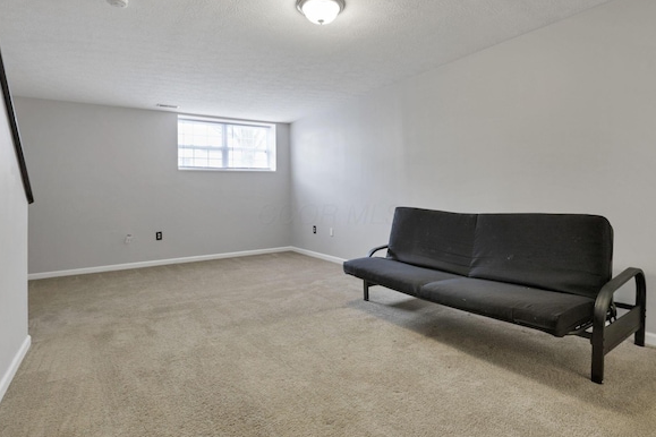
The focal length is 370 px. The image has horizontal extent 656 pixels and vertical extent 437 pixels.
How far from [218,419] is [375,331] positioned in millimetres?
1310

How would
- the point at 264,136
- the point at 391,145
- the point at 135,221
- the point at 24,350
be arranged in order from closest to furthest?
the point at 24,350, the point at 391,145, the point at 135,221, the point at 264,136

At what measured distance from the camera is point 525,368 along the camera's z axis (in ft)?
6.87

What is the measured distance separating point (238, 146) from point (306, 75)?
101 inches

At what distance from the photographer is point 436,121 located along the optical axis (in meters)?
3.67

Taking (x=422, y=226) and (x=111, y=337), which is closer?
(x=111, y=337)

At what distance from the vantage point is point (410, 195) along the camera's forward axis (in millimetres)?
4004

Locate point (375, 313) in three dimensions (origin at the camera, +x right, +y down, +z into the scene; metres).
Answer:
(0.39, 0.78, 3.06)

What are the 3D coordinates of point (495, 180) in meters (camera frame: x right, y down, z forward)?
(1.46, -0.33, 3.20)

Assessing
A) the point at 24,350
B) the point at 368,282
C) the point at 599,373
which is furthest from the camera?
the point at 368,282

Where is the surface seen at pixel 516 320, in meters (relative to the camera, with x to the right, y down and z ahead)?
(1.02, 0.56, 2.01)

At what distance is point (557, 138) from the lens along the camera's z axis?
2.75 m

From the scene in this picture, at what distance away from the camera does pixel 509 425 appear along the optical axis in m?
1.59

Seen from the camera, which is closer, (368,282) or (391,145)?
(368,282)

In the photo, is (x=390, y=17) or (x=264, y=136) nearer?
(x=390, y=17)

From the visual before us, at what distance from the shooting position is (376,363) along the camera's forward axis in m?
2.16

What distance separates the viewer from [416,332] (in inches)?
104

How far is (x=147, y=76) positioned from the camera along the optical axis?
3.73 meters

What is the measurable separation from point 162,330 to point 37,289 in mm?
2279

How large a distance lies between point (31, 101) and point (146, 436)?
183 inches

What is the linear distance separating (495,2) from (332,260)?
12.1ft

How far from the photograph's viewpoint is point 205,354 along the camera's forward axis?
232 cm

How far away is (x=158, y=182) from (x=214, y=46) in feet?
9.31
